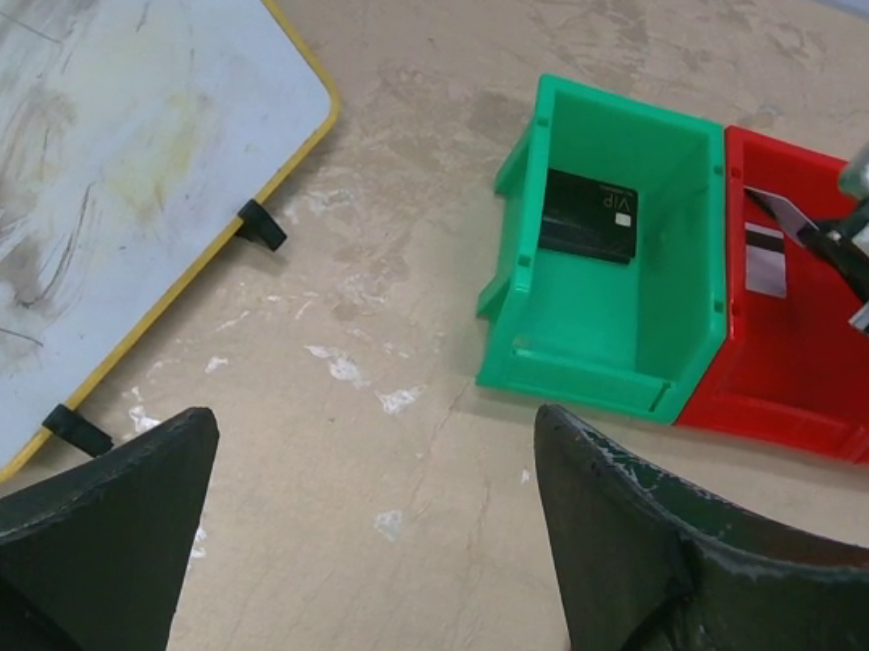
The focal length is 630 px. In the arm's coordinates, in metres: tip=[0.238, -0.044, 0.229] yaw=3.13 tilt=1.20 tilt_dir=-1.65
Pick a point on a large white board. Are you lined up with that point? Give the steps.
Large white board: at (97, 91)
Where the gripper would land if lowered straight down: (324, 496)
Gap right in the image ≈ -0.125 m
Gap up in the image ≈ 0.187 m
Image right, in the arm's axes = (cos(yaw), sin(yaw)) = (cos(3.13), sin(3.13)) = (-1.000, 0.012)
Image up, in the arm's axes = (-sin(yaw), cos(yaw)) = (-0.012, -1.000)
Move = gap right × image right + gap up × image up = -0.125 × (-1.000, 0.012) + 0.187 × (-0.012, -1.000) = (0.123, -0.189) m
Target = tip + move = (0.238, -0.044) + (0.123, -0.189) = (0.361, -0.233) m
Distance to move = √(0.123² + (-0.189)²) = 0.225 m
Lined up (within 0.02 m)? 0.225 ≥ 0.02, so no
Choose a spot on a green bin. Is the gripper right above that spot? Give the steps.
Green bin: at (610, 332)
Where the gripper would land if lowered straight down: (324, 496)
Gap right in the image ≈ 0.180 m
Gap up in the image ≈ 0.103 m
Image right, in the arm's axes = (cos(yaw), sin(yaw)) = (cos(3.13), sin(3.13)) = (-1.000, 0.012)
Image up, in the arm's axes = (-sin(yaw), cos(yaw)) = (-0.012, -1.000)
Move = gap right × image right + gap up × image up = 0.180 × (-1.000, 0.012) + 0.103 × (-0.012, -1.000) = (-0.181, -0.101) m
Target = tip + move = (0.238, -0.044) + (-0.181, -0.101) = (0.057, -0.145) m
Distance to move = √((-0.181)² + (-0.101)²) = 0.207 m
Lined up (within 0.02 m)? 0.207 ≥ 0.02, so no
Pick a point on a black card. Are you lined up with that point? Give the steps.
Black card: at (587, 213)
Where the gripper would land if lowered straight down: (324, 496)
Gap right in the image ≈ 0.171 m
Gap up in the image ≈ 0.186 m
Image right, in the arm's axes = (cos(yaw), sin(yaw)) = (cos(3.13), sin(3.13)) = (-1.000, 0.012)
Image up, in the arm's axes = (-sin(yaw), cos(yaw)) = (-0.012, -1.000)
Move = gap right × image right + gap up × image up = 0.171 × (-1.000, 0.012) + 0.186 × (-0.012, -1.000) = (-0.173, -0.184) m
Target = tip + move = (0.238, -0.044) + (-0.173, -0.184) = (0.065, -0.228) m
Distance to move = √((-0.173)² + (-0.184)²) = 0.253 m
Lined up (within 0.02 m)? 0.253 ≥ 0.02, so no
